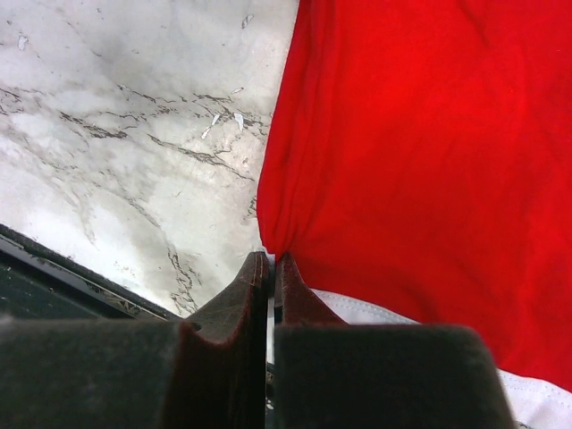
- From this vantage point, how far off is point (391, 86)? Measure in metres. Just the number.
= 0.126
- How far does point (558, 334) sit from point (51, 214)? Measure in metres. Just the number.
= 0.230
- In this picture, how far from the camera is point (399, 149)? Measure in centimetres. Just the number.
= 13.1
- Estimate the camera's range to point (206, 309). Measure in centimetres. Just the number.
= 8.7
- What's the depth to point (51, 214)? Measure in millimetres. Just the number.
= 165
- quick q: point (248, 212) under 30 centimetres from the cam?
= Yep.
